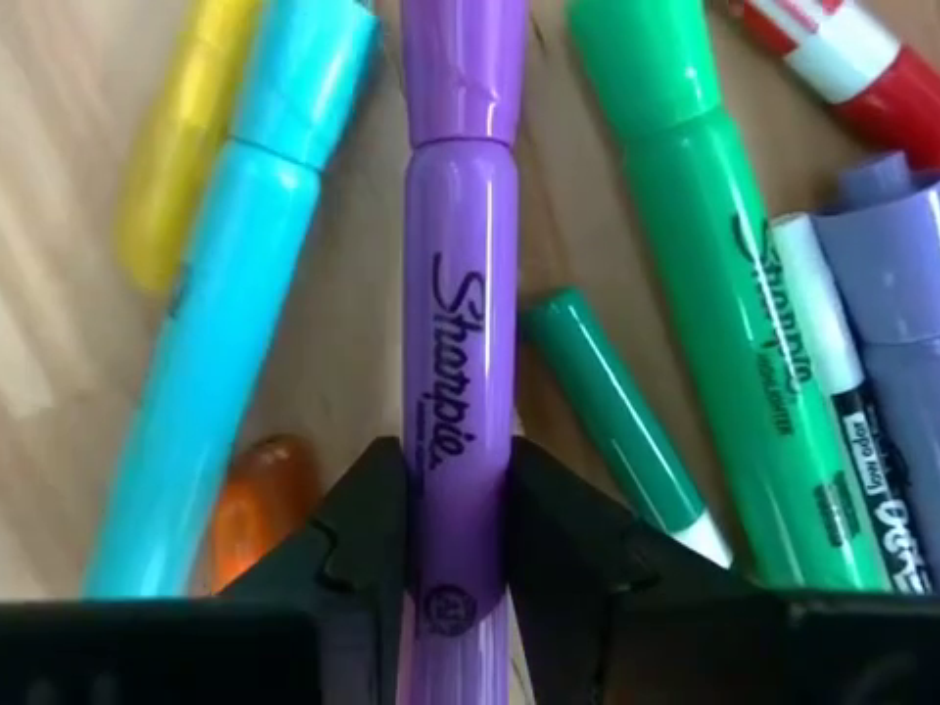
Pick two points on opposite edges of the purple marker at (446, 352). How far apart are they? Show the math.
True span: about 1.5 cm
Endpoints: (404, 352), (514, 352)
Span in the image = 514 - 404 = 110 px
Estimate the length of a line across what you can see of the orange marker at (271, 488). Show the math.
True span: about 2.4 cm
Endpoints: (209, 540), (314, 454)
Span in the image = sqrt((314 - 209)^2 + (540 - 454)^2) = 136 px
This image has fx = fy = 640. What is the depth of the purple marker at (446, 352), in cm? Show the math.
Distance = focal length * true span / span in the image = 640 * 1.5 / 110 = 8.7 cm
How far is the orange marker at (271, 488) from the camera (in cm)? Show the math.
Distance = focal length * true span / span in the image = 640 * 2.4 / 136 = 11.3 cm
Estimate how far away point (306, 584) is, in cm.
5.9
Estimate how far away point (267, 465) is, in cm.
11.0
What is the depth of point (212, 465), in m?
0.101
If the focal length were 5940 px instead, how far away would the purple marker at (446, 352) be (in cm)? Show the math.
Distance = focal length * true span / span in the image = 5940 * 1.5 / 110 = 81.0 cm
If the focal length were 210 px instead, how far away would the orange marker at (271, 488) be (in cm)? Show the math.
Distance = focal length * true span / span in the image = 210 * 2.4 / 136 = 3.7 cm
